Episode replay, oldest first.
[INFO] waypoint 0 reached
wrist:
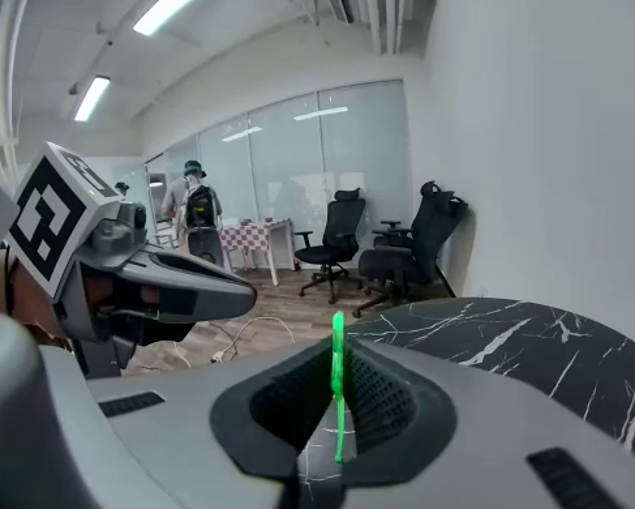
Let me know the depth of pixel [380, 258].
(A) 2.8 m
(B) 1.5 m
B
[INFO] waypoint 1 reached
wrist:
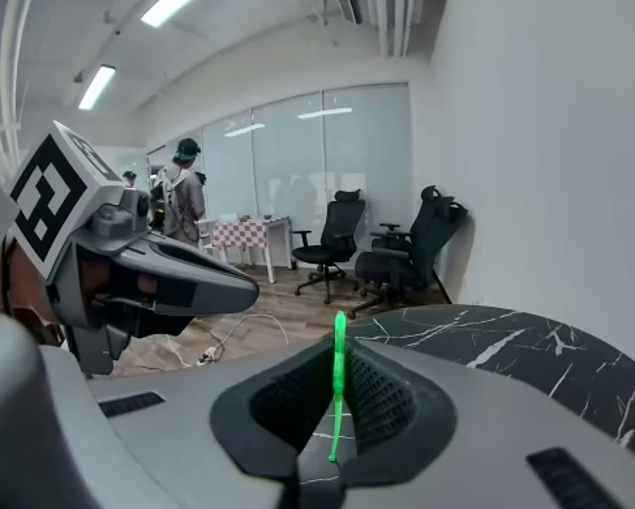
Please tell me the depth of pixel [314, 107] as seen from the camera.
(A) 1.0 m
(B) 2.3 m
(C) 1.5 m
B
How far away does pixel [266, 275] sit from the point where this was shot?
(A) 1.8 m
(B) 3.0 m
B
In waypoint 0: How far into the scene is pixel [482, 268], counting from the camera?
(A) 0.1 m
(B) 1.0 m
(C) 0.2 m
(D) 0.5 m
B
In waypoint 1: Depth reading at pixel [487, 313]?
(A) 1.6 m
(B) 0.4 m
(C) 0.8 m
B
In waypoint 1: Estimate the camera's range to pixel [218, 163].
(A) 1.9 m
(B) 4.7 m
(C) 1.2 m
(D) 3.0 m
D
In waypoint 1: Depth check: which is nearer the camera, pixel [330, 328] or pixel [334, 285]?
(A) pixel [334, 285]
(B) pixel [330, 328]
B
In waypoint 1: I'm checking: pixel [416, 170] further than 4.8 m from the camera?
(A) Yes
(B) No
B
